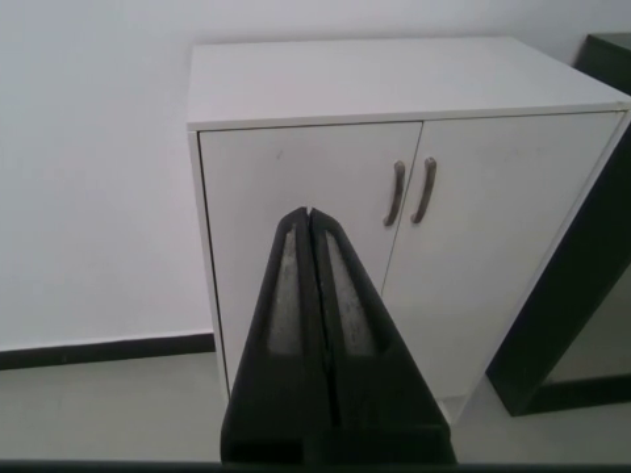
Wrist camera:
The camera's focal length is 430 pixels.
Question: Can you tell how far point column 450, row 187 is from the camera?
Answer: 617 mm.

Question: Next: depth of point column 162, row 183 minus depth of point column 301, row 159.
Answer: 333 mm.

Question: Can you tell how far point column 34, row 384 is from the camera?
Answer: 1094 mm.

